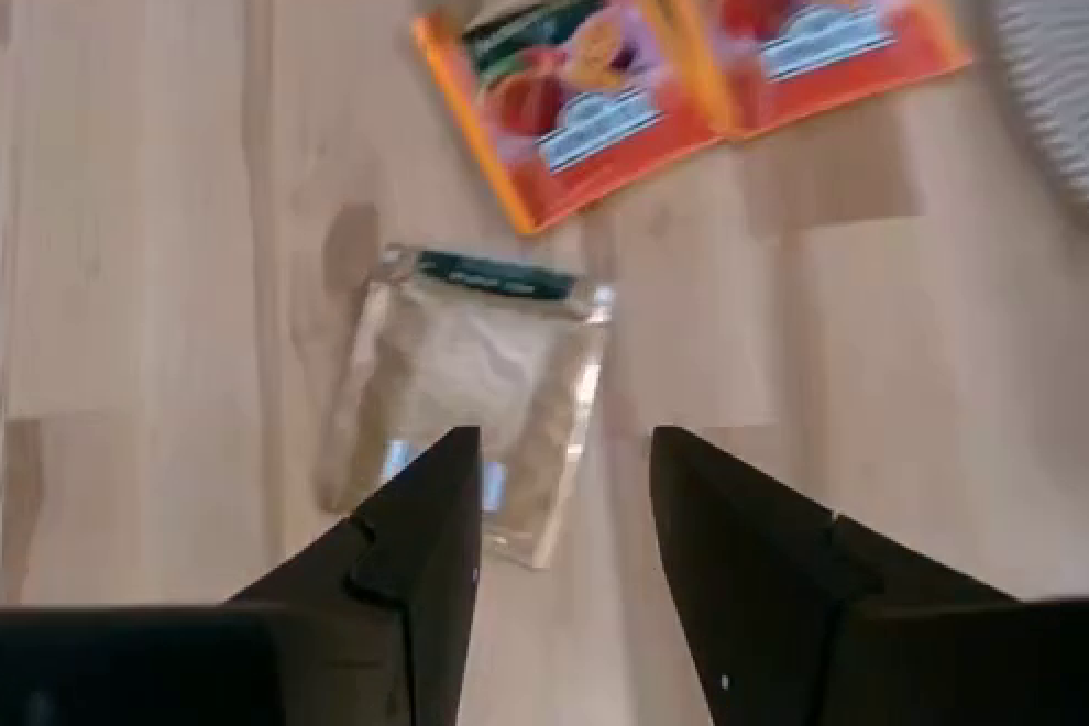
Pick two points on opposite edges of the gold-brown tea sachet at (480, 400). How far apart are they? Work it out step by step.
Real size ~ 6.7 cm
Opposite edges: (351, 365), (586, 429)
Size in pixels = sqrt((586 - 351)**2 + (429 - 365)**2) = 244 px
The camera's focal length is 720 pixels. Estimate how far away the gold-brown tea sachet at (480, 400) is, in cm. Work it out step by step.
Depth = focal length * real size / size in pixels = 720 * 6.7 / 244 = 19.8 cm
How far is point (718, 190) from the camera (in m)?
0.192
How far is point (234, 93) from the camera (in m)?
0.219
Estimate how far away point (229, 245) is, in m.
0.210
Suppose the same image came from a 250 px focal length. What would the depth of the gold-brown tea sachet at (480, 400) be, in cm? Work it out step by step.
Depth = focal length * real size / size in pixels = 250 * 6.7 / 244 = 6.9 cm
